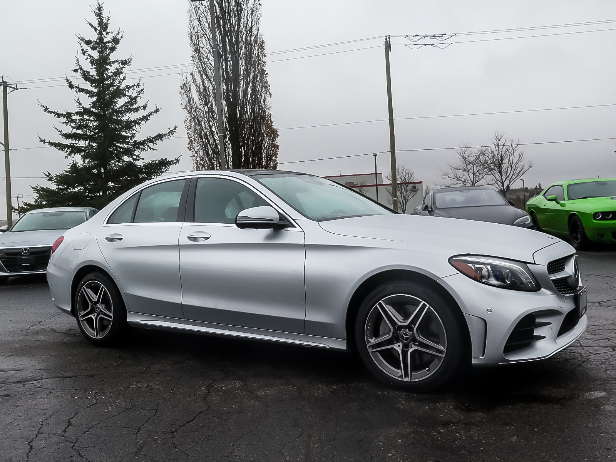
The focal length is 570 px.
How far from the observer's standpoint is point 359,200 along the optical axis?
192 inches

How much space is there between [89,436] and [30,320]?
4194 millimetres

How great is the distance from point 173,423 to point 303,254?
4.39 ft

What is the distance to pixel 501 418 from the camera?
3.10 m

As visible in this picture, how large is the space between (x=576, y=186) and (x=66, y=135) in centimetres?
2581

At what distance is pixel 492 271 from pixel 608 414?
37.8 inches

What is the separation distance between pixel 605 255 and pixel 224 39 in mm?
20115

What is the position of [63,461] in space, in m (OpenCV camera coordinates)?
(-1.20, 1.13, 2.79)

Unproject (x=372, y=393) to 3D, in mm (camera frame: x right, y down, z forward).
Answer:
(406, 1022, 3594)

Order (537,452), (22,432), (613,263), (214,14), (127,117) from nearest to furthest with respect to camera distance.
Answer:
(537,452) < (22,432) < (613,263) < (214,14) < (127,117)

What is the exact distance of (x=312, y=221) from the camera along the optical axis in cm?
397

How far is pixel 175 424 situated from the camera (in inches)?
127

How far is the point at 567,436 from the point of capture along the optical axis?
9.29 feet

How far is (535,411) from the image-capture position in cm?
317

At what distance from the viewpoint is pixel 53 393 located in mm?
3900

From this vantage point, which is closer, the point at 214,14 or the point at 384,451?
the point at 384,451

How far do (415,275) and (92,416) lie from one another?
2118mm

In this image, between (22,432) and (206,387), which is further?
(206,387)

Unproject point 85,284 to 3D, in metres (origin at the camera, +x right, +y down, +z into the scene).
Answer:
(-2.01, 0.49, 5.16)

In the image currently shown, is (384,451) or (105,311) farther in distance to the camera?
(105,311)

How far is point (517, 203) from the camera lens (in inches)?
2773

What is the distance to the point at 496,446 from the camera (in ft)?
9.07

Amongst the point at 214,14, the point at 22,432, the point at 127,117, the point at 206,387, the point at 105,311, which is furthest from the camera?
the point at 127,117
